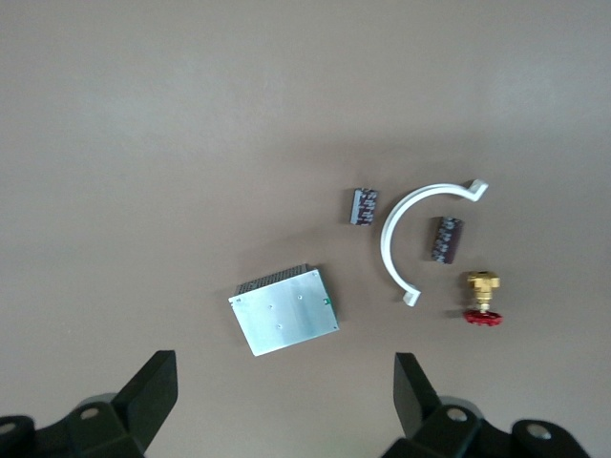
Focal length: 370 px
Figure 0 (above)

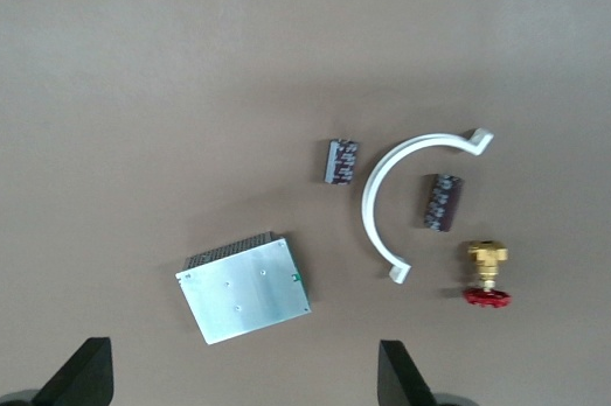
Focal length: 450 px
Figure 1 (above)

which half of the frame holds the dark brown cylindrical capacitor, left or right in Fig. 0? right
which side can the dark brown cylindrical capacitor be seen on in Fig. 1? right
